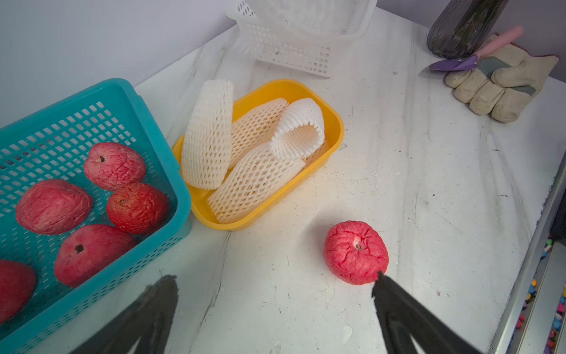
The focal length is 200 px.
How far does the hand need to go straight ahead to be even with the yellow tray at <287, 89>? 12.2 in.
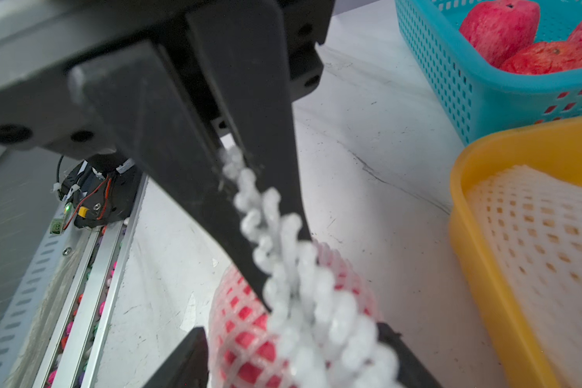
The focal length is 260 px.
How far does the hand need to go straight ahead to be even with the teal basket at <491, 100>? 5.0 in.
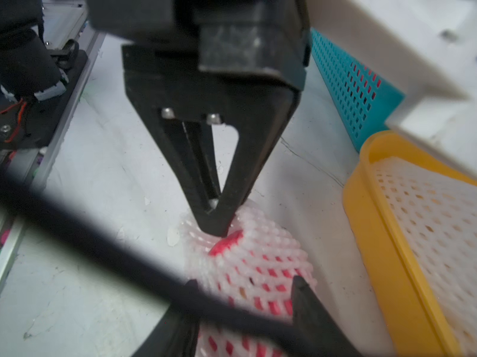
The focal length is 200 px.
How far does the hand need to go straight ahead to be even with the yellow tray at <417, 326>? 0.4 in.
